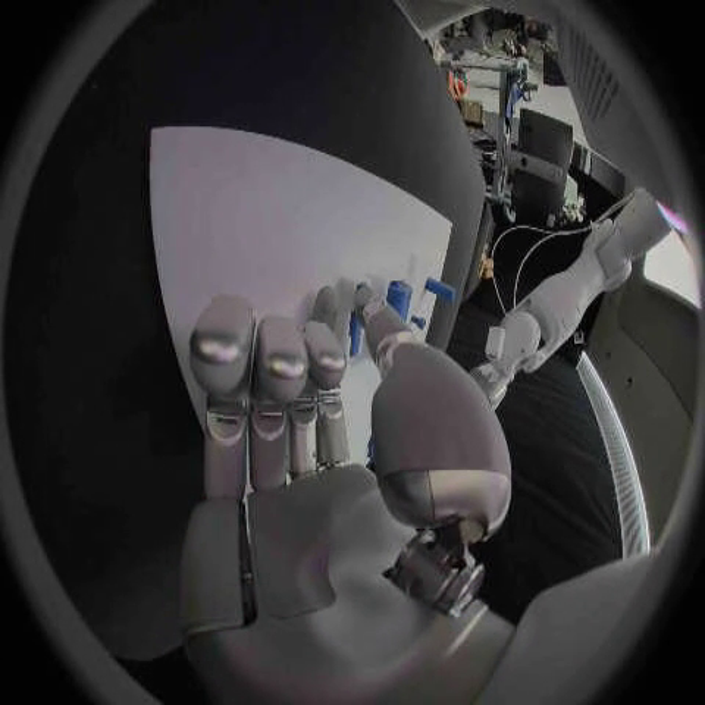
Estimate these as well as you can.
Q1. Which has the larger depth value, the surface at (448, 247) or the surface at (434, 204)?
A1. That's the surface at (448, 247).

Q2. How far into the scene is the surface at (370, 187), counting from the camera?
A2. The depth is 0.126 metres.

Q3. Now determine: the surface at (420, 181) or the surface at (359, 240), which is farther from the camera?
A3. The more distant is the surface at (420, 181).

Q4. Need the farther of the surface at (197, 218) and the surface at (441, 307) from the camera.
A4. It would be the surface at (441, 307).

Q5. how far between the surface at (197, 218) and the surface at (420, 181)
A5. They're about 0.213 metres apart.

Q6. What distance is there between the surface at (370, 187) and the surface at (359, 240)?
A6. approx 0.034 metres

